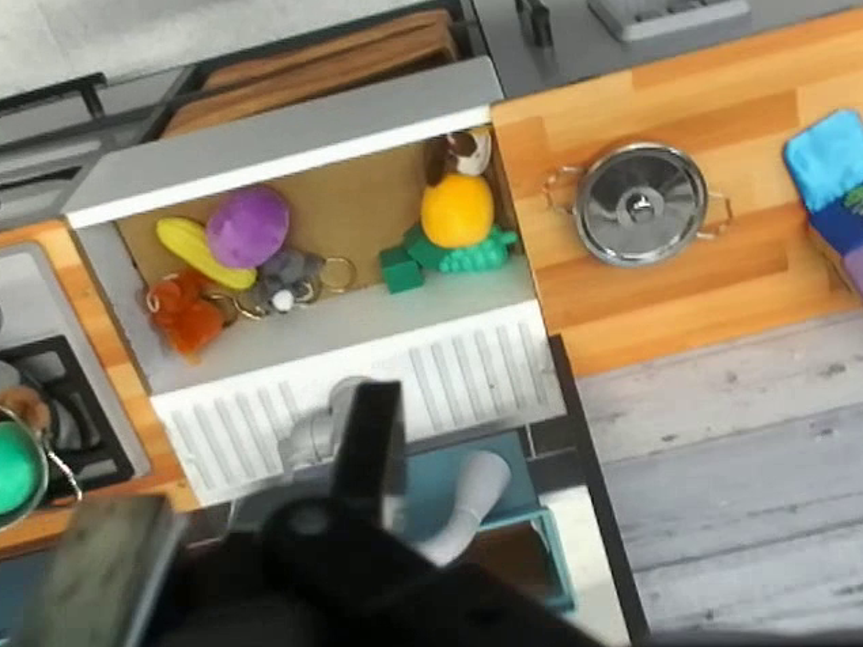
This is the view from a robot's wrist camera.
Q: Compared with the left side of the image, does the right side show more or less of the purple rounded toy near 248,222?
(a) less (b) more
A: a
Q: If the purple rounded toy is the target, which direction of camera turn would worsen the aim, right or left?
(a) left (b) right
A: b
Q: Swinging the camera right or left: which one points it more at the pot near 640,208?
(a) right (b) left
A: a
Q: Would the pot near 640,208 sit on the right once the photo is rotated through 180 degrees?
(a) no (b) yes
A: a
